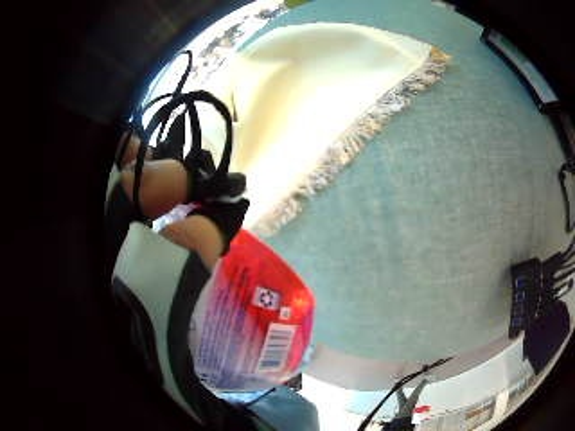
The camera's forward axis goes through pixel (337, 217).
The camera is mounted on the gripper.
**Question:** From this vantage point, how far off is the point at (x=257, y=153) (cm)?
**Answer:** Around 13.2 centimeters.

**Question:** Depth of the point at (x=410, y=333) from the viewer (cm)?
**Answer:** Around 12.7 centimeters.

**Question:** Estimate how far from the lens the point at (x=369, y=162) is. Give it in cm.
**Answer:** Around 10.4 centimeters.

